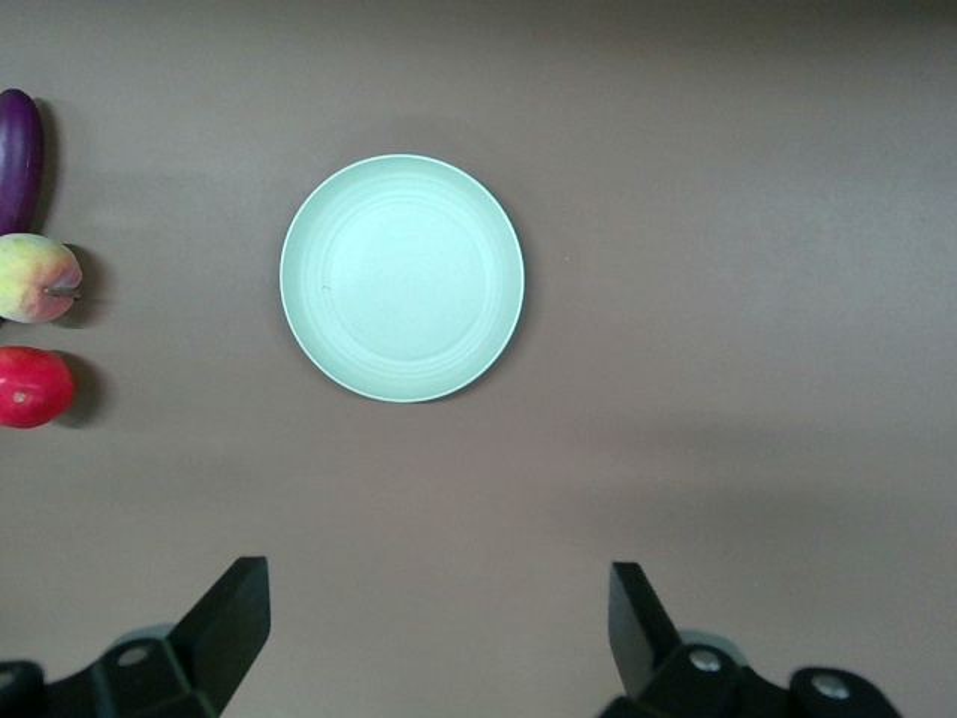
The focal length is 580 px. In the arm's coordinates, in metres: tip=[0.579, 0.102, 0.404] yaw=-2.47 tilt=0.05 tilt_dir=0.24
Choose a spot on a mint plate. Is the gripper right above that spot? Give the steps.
Mint plate: at (401, 278)
Where the gripper would land: (486, 383)
Offset right in the image ≈ -0.078 m
Offset up in the image ≈ 0.101 m
Image right, in the arm's axes = (cos(yaw), sin(yaw)) = (cos(-2.47), sin(-2.47)) = (-0.783, -0.622)
Image up, in the arm's axes = (-sin(yaw), cos(yaw)) = (0.622, -0.783)
Move = offset right * image right + offset up * image up = -0.078 * (-0.783, -0.622) + 0.101 * (0.622, -0.783) = (0.124, -0.031) m
Goal = tip + move = (0.579, 0.102) + (0.124, -0.031) = (0.703, 0.071) m
Length of the move = sqrt(0.124^2 + (-0.031)^2) = 0.128 m
Lined up (within 0.02 m)? 0.128 >= 0.02, so no
